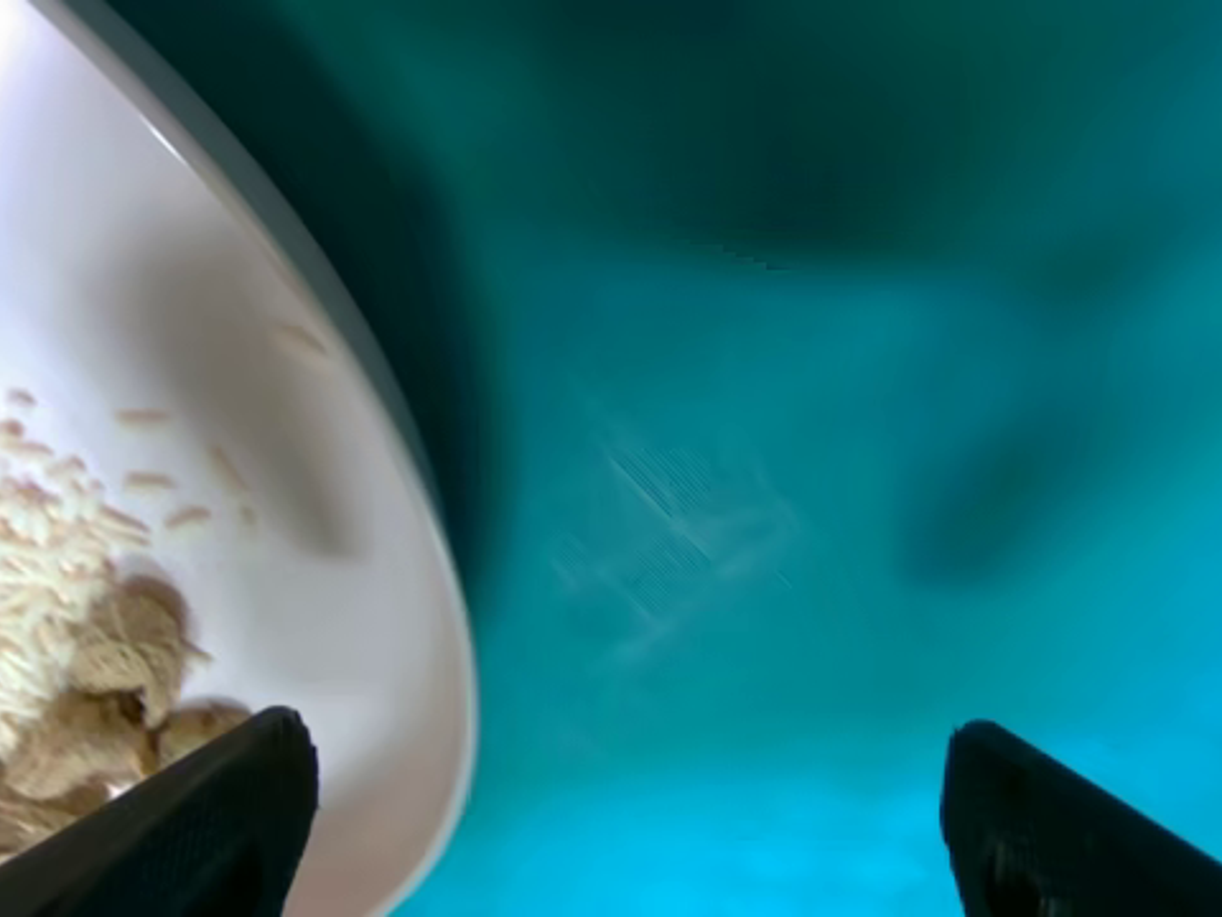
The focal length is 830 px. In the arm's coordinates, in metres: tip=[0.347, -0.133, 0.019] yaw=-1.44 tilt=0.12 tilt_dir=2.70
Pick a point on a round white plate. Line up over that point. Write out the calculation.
Round white plate: pixel (36, 266)
Spot straight below the gripper: (636, 617)
Error right in the image ~ -0.063 m
Error up in the image ~ 0.050 m
Image right, in the arm's axes = (cos(yaw), sin(yaw)) = (cos(-1.44), sin(-1.44)) = (0.130, -0.991)
Image up, in the arm's axes = (-sin(yaw), cos(yaw)) = (0.991, 0.130)
Move = error right * image right + error up * image up = -0.063 * (0.130, -0.991) + 0.050 * (0.991, 0.130) = (0.041, 0.069) m
New position = tip + move = (0.347, -0.133) + (0.041, 0.069) = (0.388, -0.064) m
Length of the move = sqrt(0.041**2 + 0.069**2) = 0.080 m
Lined up already (within 0.02 m)? 0.080 >= 0.02, so no
